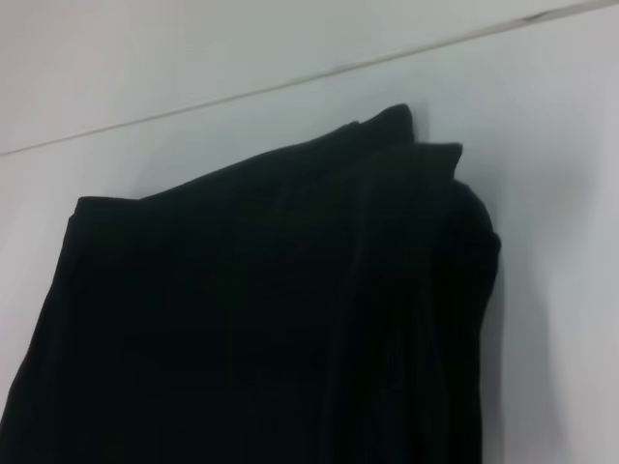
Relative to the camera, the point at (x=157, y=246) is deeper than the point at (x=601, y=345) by 13.6 cm.
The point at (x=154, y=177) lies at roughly 39.9 cm from the camera.
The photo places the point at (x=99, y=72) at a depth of 50.1 cm.
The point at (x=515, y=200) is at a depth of 25.5 cm.
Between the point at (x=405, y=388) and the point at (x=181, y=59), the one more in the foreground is the point at (x=405, y=388).
